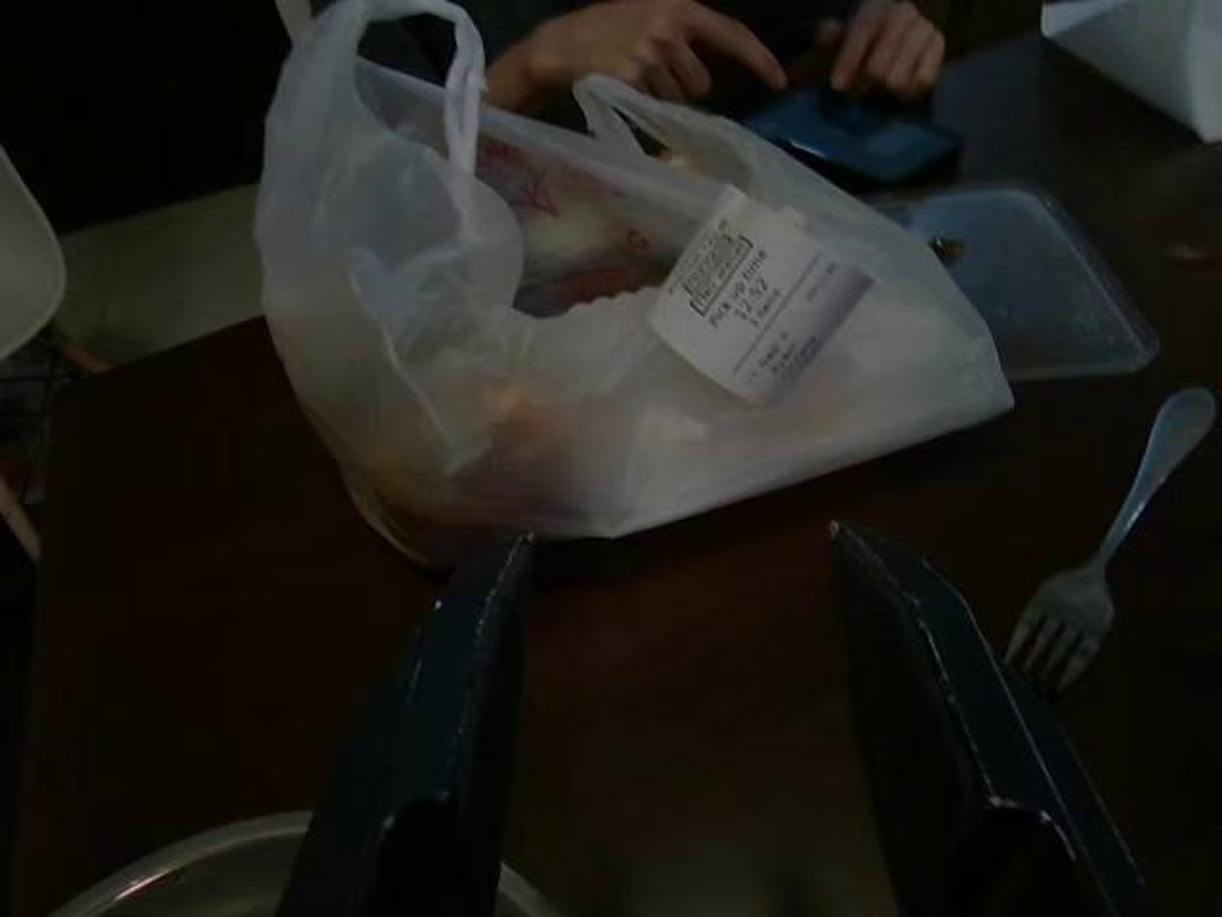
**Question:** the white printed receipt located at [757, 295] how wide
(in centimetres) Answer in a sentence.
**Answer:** The breadth of the white printed receipt located at [757, 295] is about 5.5 centimetres.

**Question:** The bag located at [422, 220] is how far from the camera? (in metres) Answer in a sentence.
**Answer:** Looking through the camera, the bag located at [422, 220] is about 0.276 metres away.

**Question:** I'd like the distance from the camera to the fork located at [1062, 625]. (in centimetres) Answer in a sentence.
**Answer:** The camera sees the fork located at [1062, 625] at a depth of 25.4 centimetres.

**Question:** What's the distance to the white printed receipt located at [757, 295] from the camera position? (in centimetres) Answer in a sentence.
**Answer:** The estimated depth of the white printed receipt located at [757, 295] from the camera is 24.3 centimetres.

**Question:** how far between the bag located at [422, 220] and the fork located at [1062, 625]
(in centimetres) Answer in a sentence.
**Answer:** The estimated distance from the fork located at [1062, 625] to the bag located at [422, 220] is 25.5 centimetres.

